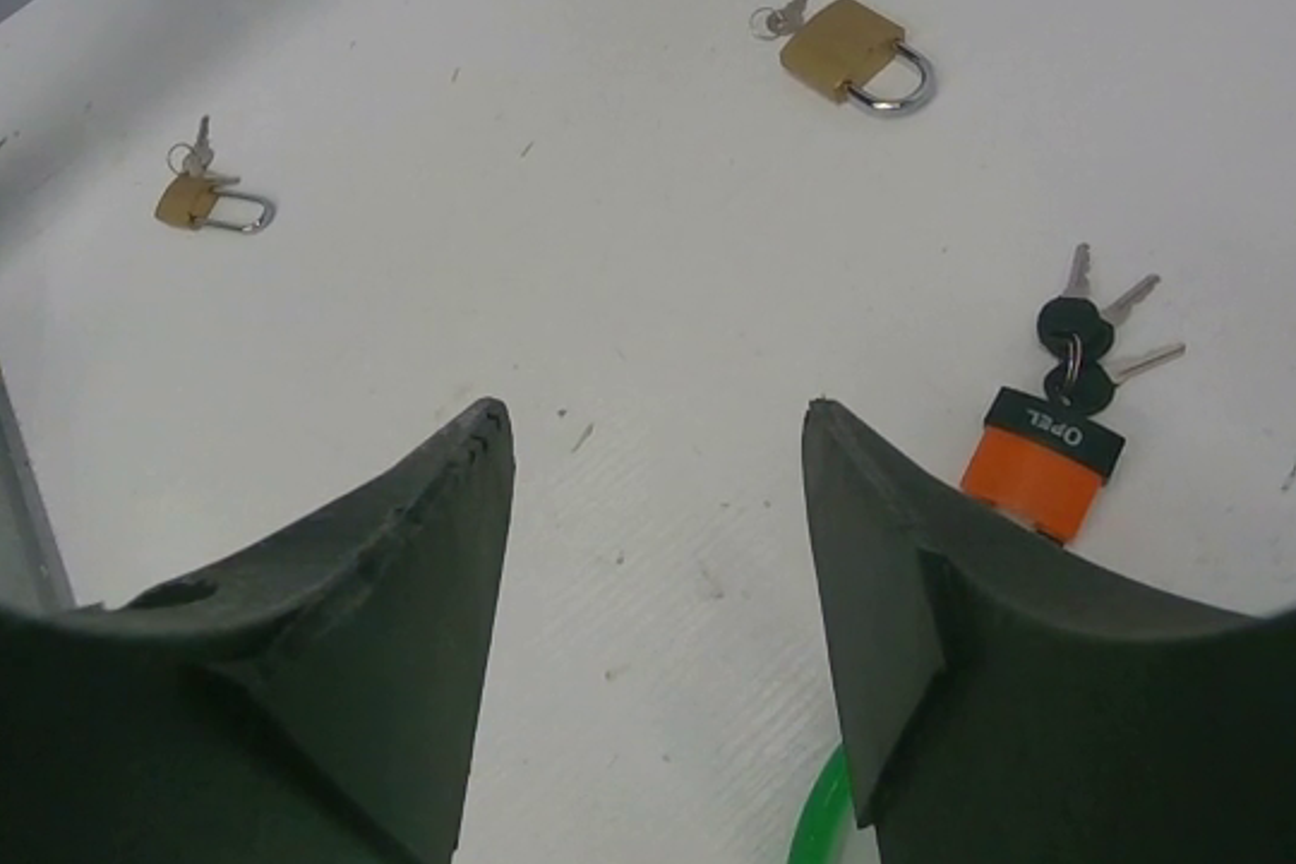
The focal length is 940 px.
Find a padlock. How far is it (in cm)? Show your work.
Position in the image: (843, 49)
Endpoints: (804, 27), (928, 99)
Size in pixels = √((928 − 804)² + (99 − 27)²) = 143 px
Real size ≈ 7.1 cm
Depth = focal length × real size / size in pixels = 940 × 7.1 / 143 = 46.7 cm
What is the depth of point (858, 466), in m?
0.11
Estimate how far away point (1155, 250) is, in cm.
37.3
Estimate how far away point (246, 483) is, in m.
0.44
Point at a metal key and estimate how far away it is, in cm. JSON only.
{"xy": [1088, 397], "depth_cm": 34.6}
